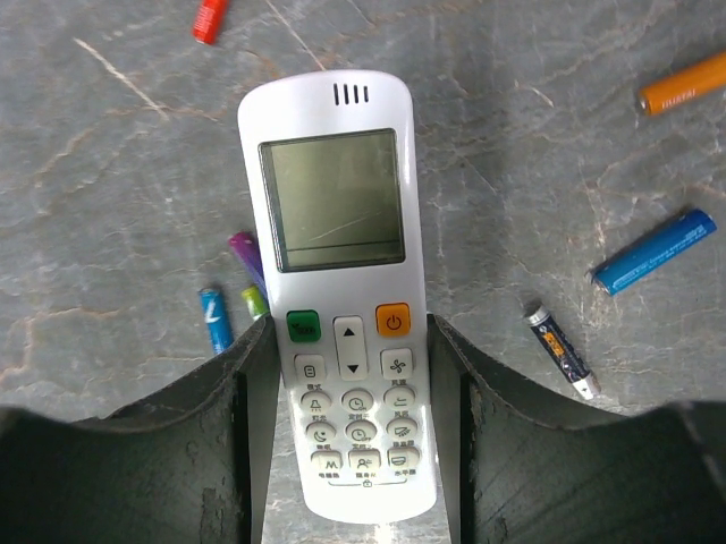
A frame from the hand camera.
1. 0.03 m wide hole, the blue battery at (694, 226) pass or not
yes
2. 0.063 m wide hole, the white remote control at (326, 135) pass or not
yes
